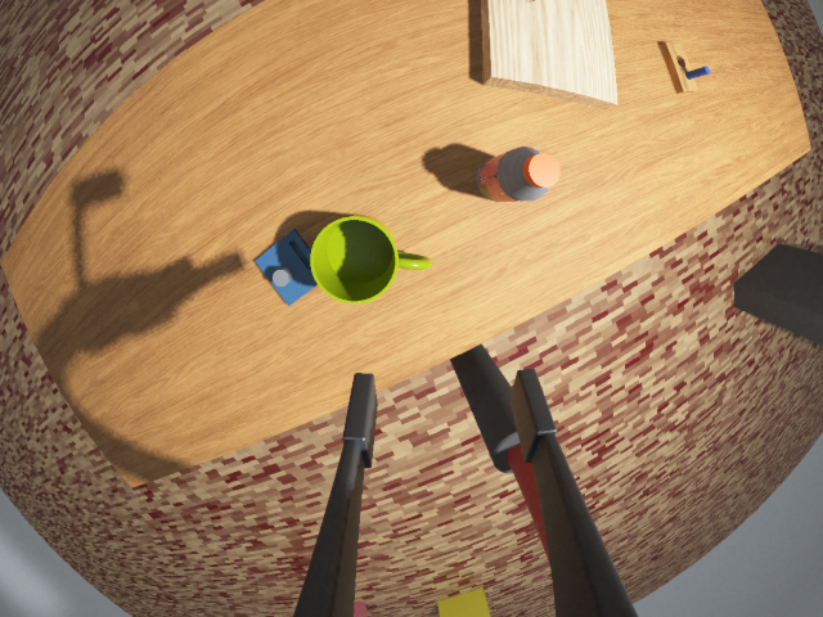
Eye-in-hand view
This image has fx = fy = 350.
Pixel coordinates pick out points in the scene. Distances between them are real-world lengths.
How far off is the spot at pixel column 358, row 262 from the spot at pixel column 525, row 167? ~0.216 m
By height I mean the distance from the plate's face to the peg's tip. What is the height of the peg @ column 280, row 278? ~0.025 m
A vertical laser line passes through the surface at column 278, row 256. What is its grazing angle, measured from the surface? ~90 degrees
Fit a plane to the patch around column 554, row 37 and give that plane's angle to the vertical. ~90 degrees
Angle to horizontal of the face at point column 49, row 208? ~0 degrees
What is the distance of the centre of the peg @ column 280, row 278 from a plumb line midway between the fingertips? ~0.140 m
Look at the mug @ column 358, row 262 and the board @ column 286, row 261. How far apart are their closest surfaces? ~0.006 m
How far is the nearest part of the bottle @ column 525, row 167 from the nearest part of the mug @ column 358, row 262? ~0.099 m
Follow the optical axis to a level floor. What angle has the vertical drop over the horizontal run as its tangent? ~73 degrees
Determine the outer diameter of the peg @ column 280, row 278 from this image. ~0.019 m
